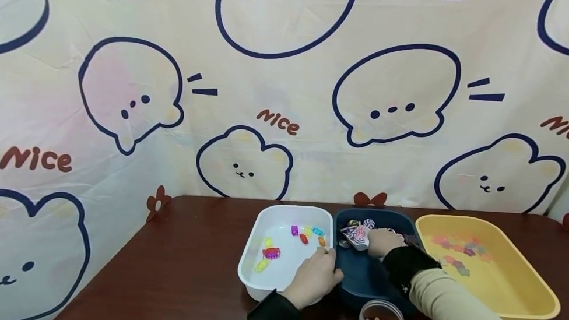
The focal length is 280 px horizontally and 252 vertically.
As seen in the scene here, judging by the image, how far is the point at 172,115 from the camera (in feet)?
2.371

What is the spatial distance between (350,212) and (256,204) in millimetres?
302

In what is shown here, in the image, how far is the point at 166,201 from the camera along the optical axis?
2.594 feet

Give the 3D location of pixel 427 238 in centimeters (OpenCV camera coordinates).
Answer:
(32.4, 19.6, 60.7)

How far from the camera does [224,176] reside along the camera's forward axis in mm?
776

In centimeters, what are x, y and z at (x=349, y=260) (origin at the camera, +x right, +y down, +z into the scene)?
(13.6, 23.2, 56.0)

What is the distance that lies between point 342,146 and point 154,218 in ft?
1.766

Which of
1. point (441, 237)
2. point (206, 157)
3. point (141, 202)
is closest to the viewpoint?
point (441, 237)

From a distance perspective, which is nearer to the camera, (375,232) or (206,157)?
(375,232)

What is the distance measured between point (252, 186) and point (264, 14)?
45.2cm

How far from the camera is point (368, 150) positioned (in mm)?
716

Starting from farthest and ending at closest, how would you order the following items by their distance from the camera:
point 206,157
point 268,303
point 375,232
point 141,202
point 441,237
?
point 206,157
point 141,202
point 441,237
point 375,232
point 268,303

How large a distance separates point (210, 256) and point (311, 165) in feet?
1.155

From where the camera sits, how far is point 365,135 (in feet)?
2.306

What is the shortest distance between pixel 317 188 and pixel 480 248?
1.302ft

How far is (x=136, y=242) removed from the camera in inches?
25.37

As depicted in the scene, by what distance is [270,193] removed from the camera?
77.4 centimetres

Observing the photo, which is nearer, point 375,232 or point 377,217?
point 375,232

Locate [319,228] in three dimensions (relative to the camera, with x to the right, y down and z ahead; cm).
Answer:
(8.4, 18.1, 65.1)

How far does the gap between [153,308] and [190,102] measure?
49.3 centimetres

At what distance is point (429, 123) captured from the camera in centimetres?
66.3

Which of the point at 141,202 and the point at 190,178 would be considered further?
the point at 190,178

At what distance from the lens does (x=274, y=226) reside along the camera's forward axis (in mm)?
644
